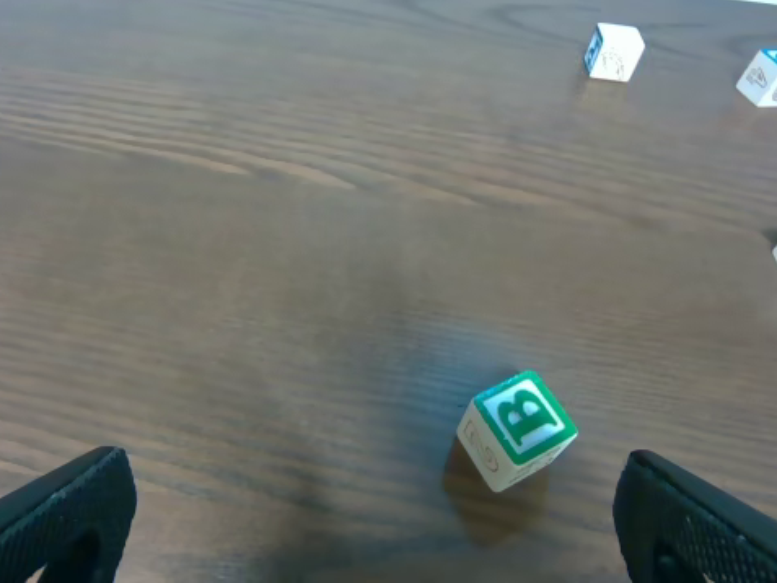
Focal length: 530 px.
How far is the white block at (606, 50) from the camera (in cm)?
37.3
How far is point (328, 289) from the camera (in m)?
0.259
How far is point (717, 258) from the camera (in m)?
0.292
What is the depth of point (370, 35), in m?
0.415
